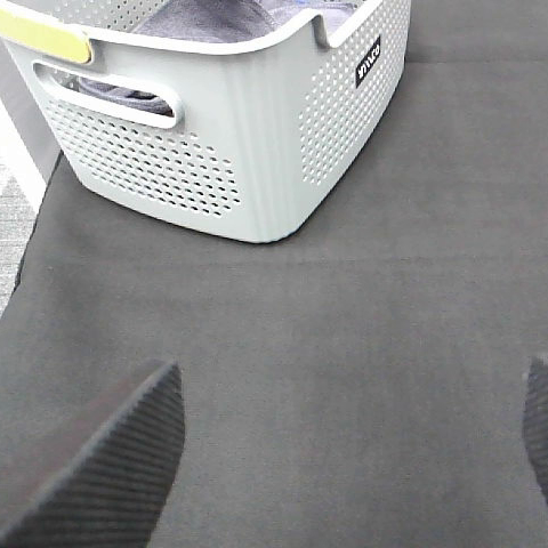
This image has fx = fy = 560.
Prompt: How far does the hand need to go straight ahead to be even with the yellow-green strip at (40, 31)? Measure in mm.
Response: 291 mm

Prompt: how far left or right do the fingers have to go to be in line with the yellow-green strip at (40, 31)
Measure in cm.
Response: 19.6 cm left

